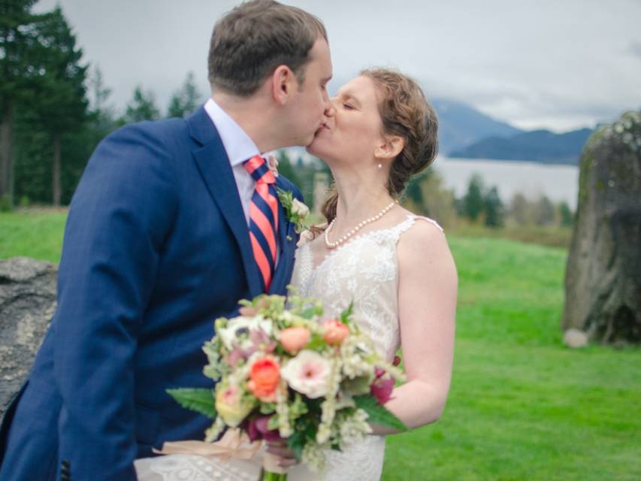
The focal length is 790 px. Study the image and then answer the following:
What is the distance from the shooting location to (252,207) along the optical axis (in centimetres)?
330

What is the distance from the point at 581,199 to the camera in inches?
543

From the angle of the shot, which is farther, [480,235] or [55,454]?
[480,235]

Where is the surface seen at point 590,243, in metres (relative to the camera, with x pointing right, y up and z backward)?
(4.61, -0.06, -13.43)

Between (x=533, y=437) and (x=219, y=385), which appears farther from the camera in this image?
(x=533, y=437)

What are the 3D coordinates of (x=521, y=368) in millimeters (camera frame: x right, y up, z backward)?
(3176, -2020, -12398)

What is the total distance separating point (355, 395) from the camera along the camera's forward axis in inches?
106

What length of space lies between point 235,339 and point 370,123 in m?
1.80

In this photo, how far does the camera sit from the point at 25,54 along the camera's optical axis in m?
40.2

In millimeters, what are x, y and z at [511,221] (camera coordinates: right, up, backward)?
(10345, 1040, -42620)

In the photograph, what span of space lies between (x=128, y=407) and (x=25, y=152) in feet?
157

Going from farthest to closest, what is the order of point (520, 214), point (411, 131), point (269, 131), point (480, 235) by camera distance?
1. point (520, 214)
2. point (480, 235)
3. point (411, 131)
4. point (269, 131)

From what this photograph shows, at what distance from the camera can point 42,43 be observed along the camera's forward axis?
4144cm

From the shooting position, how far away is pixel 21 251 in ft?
60.4

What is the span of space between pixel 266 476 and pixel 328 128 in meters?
1.85

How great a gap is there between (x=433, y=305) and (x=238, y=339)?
47.3 inches

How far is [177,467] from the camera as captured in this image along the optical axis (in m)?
3.02

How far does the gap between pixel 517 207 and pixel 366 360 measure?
140 ft

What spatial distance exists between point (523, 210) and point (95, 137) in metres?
27.0

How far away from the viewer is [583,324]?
13661 mm

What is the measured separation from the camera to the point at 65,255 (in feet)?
9.12

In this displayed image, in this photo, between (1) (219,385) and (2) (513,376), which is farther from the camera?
(2) (513,376)

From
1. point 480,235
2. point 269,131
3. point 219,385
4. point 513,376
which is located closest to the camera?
point 219,385
